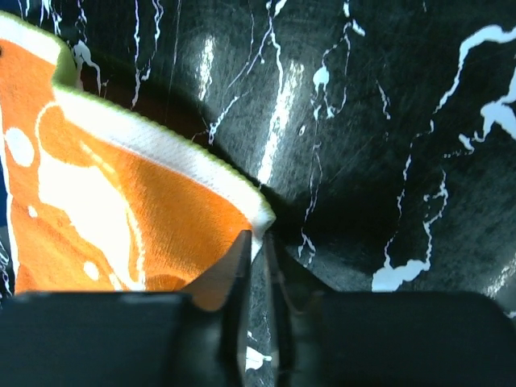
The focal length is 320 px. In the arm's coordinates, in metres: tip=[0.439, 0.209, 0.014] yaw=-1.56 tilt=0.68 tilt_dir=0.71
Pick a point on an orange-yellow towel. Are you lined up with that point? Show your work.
Orange-yellow towel: at (130, 197)
Going straight down, the gripper lands at: (258, 237)
Offset right in the image: about -0.061 m
Offset up in the image: about 0.017 m
Image right, in the arm's axes = (cos(yaw), sin(yaw)) = (cos(-1.56), sin(-1.56)) = (0.011, -1.000)
Image up, in the arm's axes = (-sin(yaw), cos(yaw)) = (1.000, 0.011)
Move = offset right * image right + offset up * image up = -0.061 * (0.011, -1.000) + 0.017 * (1.000, 0.011) = (0.016, 0.061) m
Target = tip + move = (0.439, 0.209) + (0.016, 0.061) = (0.455, 0.270) m
Length of the move = sqrt(0.016^2 + 0.061^2) = 0.063 m
Lined up (within 0.02 m)? 0.063 >= 0.02, so no
